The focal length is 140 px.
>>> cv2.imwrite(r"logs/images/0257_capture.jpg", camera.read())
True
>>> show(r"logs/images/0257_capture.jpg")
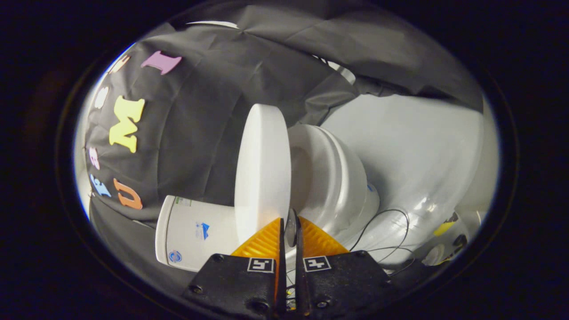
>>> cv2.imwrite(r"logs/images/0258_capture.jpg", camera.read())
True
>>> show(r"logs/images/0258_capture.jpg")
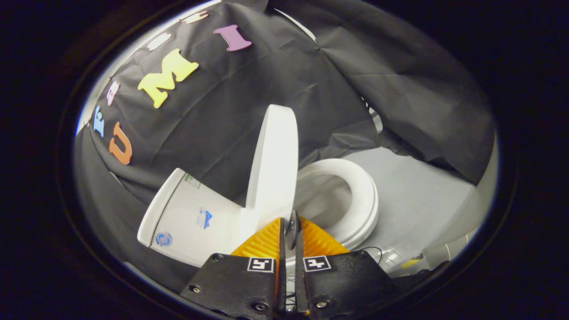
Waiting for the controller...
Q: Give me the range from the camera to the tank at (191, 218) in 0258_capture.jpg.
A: roughly 32.9 centimetres
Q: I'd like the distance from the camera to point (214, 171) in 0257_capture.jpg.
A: roughly 96.5 centimetres
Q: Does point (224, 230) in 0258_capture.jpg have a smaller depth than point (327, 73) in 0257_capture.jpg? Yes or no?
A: yes
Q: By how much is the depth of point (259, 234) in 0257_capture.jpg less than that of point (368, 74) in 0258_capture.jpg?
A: 34.6 centimetres
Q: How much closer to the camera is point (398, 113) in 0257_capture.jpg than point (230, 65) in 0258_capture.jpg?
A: 11.8 centimetres
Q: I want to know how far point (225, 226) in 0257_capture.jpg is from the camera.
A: roughly 45.7 centimetres
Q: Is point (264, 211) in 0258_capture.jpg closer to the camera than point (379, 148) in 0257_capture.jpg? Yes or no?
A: yes
